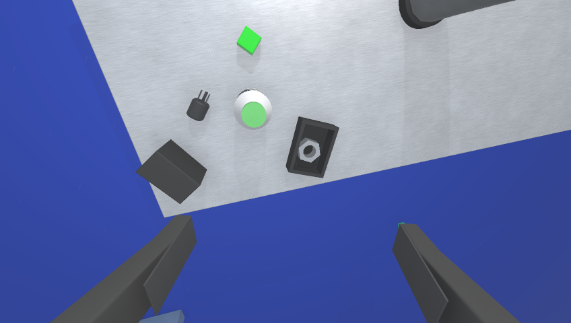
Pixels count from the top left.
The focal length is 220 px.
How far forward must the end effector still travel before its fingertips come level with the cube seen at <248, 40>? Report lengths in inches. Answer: About 11.4 in.
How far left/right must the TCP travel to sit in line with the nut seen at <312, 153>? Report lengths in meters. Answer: Close to 0.033 m right.
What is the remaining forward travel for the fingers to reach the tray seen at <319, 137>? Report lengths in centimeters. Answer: I'd say 32.7 cm.
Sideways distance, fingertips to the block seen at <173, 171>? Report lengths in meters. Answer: Best guess: 0.183 m left.
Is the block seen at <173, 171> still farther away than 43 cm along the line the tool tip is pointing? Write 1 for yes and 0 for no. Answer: 0
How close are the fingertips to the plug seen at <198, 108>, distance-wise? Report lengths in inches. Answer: Something like 11.8 in.
